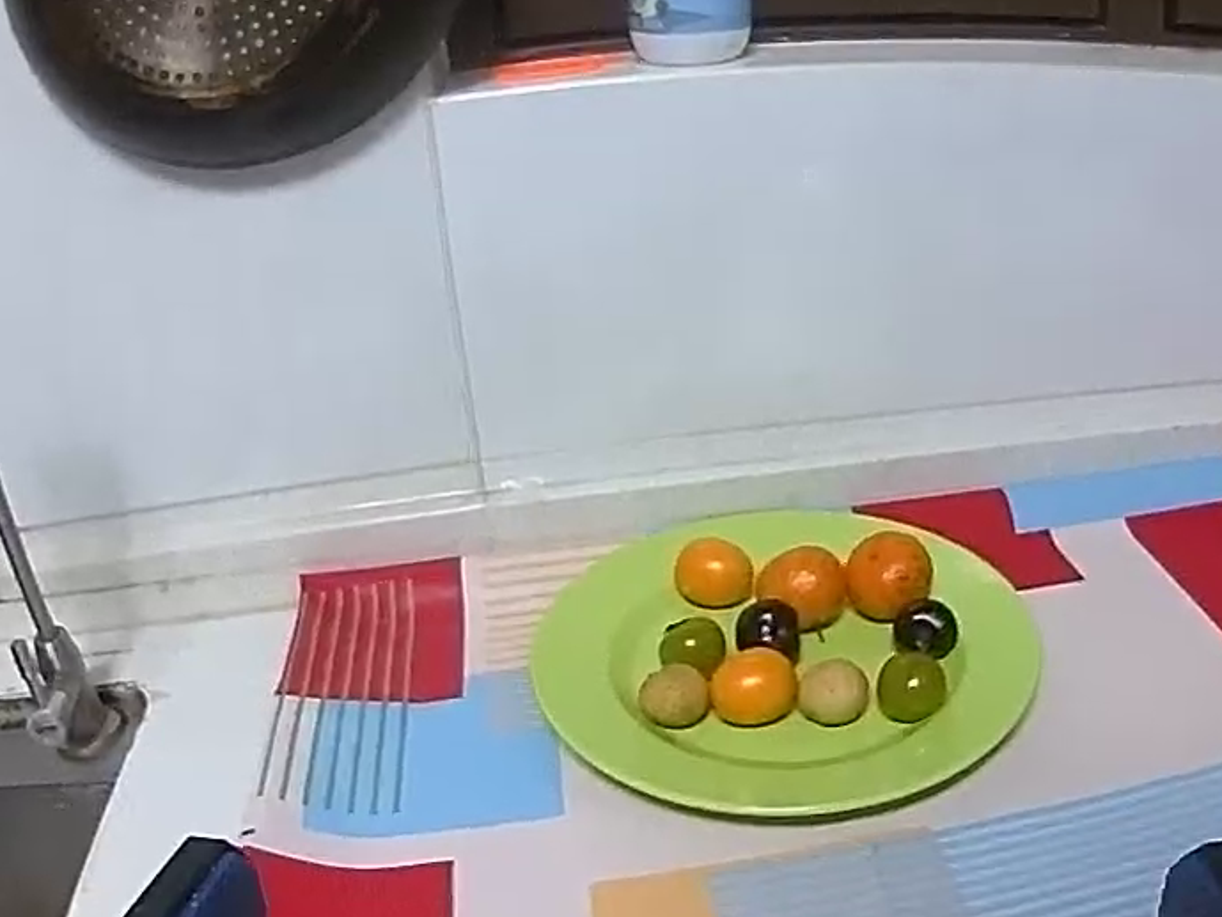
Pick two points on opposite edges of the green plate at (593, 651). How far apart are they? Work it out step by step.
Actual size ≈ 21.6 cm
Edge pixels: (529, 665), (1040, 665)
Apparent size = 1040 - 529 = 511 px
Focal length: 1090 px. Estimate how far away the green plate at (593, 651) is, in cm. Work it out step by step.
Distance from the camera = focal length × actual size / apparent size = 1090 × 21.6 / 511 = 46.1 cm
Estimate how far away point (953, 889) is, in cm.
36.1
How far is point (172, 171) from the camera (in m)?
0.45
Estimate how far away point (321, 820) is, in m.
0.40
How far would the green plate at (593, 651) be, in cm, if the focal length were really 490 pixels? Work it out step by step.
Distance from the camera = focal length × actual size / apparent size = 490 × 21.6 / 511 = 20.7 cm
